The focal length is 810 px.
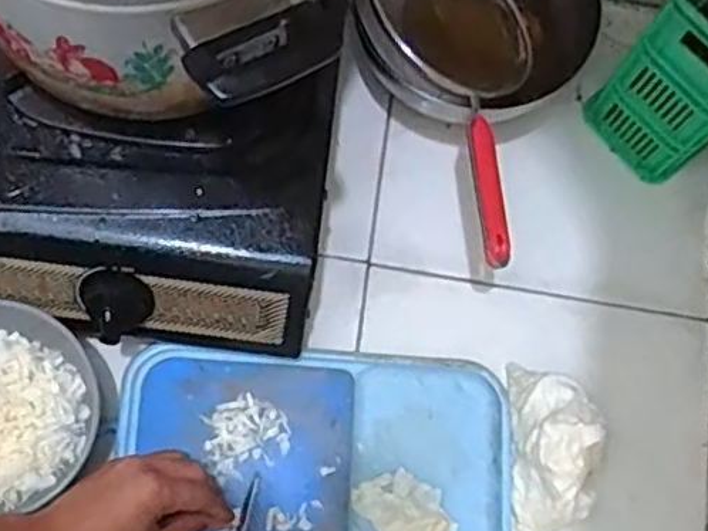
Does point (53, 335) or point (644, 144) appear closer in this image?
point (53, 335)

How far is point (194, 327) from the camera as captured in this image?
0.603 metres

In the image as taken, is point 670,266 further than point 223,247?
Yes

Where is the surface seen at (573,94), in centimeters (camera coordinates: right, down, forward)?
(19.5, -15.1, 77.6)

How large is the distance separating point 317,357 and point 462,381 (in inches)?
4.76

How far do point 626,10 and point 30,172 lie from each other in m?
0.569

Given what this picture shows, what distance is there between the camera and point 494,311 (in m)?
0.697

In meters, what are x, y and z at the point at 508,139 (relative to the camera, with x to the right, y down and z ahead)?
(0.136, -0.110, 0.762)

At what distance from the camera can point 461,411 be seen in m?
0.657

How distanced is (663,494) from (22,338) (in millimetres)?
523

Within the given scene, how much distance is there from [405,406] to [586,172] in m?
0.277

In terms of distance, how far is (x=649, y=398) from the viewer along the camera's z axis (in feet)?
2.253

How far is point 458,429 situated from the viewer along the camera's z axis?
65.3 cm

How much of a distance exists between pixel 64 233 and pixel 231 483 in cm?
21.9

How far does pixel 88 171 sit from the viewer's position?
569mm

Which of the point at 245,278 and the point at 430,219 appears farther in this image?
the point at 430,219

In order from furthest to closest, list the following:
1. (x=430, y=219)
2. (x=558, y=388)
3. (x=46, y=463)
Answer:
(x=430, y=219), (x=558, y=388), (x=46, y=463)

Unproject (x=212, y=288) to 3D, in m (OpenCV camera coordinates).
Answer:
(-0.102, 0.017, 0.580)

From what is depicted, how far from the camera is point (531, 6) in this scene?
768 millimetres

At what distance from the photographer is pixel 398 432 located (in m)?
0.649

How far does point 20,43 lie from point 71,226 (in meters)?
0.130

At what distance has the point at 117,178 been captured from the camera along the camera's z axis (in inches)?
22.41

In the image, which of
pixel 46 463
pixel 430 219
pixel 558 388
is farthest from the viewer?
pixel 430 219
